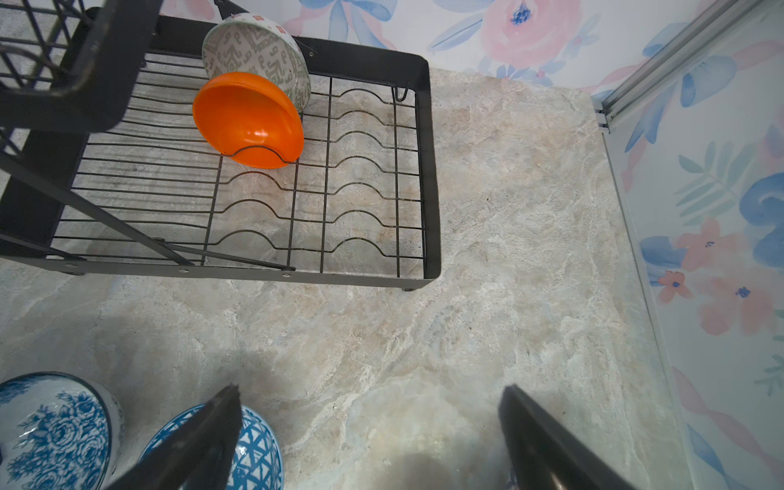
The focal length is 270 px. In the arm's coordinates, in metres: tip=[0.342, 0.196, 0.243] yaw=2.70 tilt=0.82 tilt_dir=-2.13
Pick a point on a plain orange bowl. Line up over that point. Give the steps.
Plain orange bowl: pixel (248, 119)
Going straight down, the gripper lands at: (341, 368)
Offset right in the picture ~ -0.117 m
Offset up in the picture ~ 0.253 m
Picture right, in the arm's axes = (cos(yaw), sin(yaw)) = (cos(2.70), sin(2.70)) = (-0.904, 0.427)
Picture up, in the arm's axes = (-sin(yaw), cos(yaw)) = (-0.427, -0.904)
Move = offset right * picture right + offset up * picture up = -0.117 * (-0.904, 0.427) + 0.253 * (-0.427, -0.904) = (-0.002, -0.279) m
New position = tip + move = (0.342, 0.196) + (-0.002, -0.279) = (0.340, -0.083) m
Distance to move = sqrt((-0.002)**2 + (-0.279)**2) = 0.279 m
Lined up before the move (within 0.02 m)? 0.279 >= 0.02, so no
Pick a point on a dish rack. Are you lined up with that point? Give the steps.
Dish rack: pixel (431, 170)
Going straight down, the gripper lands at: (341, 368)
Offset right in the picture ~ 0.098 m
Offset up in the picture ~ 0.208 m
Picture right, in the arm's axes = (cos(yaw), sin(yaw)) = (cos(2.70), sin(2.70)) = (-0.904, 0.427)
Picture up, in the arm's axes = (-sin(yaw), cos(yaw)) = (-0.427, -0.904)
Move = offset right * picture right + offset up * picture up = 0.098 * (-0.904, 0.427) + 0.208 * (-0.427, -0.904) = (-0.177, -0.146) m
New position = tip + move = (0.342, 0.196) + (-0.177, -0.146) = (0.165, 0.050) m
Distance to move = sqrt((-0.177)**2 + (-0.146)**2) = 0.229 m
Lined up (within 0.02 m)? 0.229 >= 0.02, so no
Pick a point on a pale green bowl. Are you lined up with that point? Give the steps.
Pale green bowl: pixel (254, 51)
Going straight down, the gripper lands at: (341, 368)
Offset right in the picture ~ -0.105 m
Offset up in the picture ~ 0.294 m
Picture right, in the arm's axes = (cos(yaw), sin(yaw)) = (cos(2.70), sin(2.70)) = (-0.904, 0.427)
Picture up, in the arm's axes = (-sin(yaw), cos(yaw)) = (-0.427, -0.904)
Move = offset right * picture right + offset up * picture up = -0.105 * (-0.904, 0.427) + 0.294 * (-0.427, -0.904) = (-0.031, -0.311) m
New position = tip + move = (0.342, 0.196) + (-0.031, -0.311) = (0.311, -0.115) m
Distance to move = sqrt((-0.031)**2 + (-0.311)**2) = 0.313 m
Lined up (within 0.02 m)? 0.313 >= 0.02, so no
